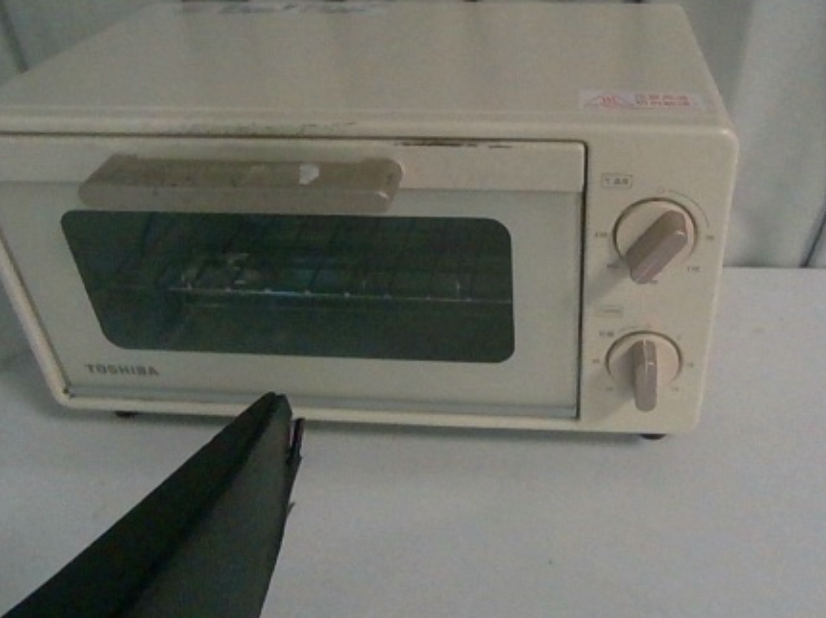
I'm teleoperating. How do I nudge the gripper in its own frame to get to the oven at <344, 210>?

7.6 centimeters to the left, then 8.2 centimeters down, then 20.0 centimeters forward

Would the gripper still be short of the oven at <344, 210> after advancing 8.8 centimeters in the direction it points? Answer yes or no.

Yes

